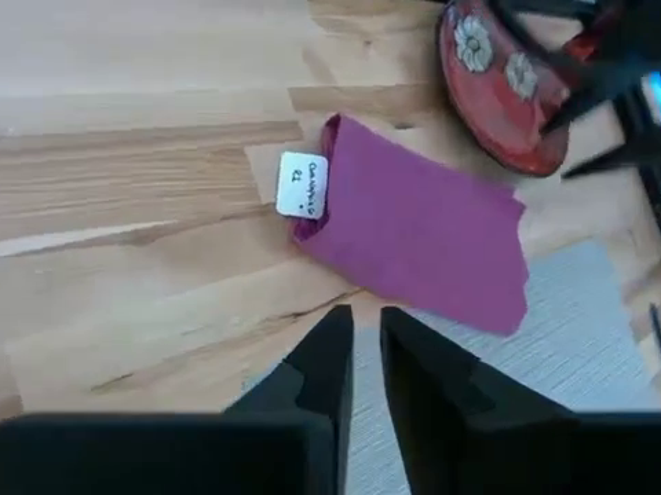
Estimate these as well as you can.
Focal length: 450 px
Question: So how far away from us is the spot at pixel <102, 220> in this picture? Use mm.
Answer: 261 millimetres

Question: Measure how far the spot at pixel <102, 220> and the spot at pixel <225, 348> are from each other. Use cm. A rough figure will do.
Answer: 11 centimetres

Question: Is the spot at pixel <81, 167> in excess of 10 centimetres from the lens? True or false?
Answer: true

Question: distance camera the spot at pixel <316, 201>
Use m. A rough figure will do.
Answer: 0.34 metres

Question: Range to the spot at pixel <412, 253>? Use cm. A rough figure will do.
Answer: 38 centimetres

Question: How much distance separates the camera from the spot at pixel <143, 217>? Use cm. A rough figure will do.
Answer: 27 centimetres

